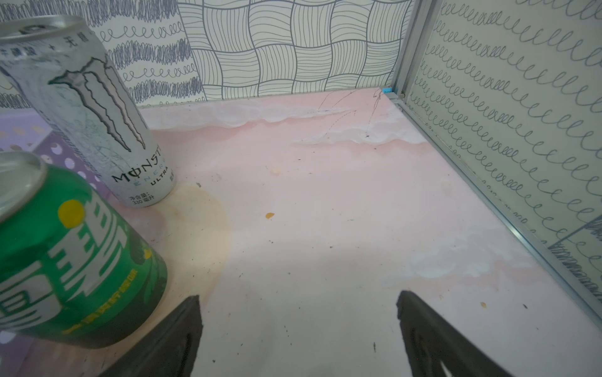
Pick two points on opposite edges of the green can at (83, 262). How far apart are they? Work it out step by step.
True size ≈ 9.7 cm
Endpoints: (83, 179), (83, 346)
Size in the image = 346 - 179 = 167 px
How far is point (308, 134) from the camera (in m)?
0.311
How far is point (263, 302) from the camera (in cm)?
16.5
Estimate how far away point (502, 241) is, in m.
0.199
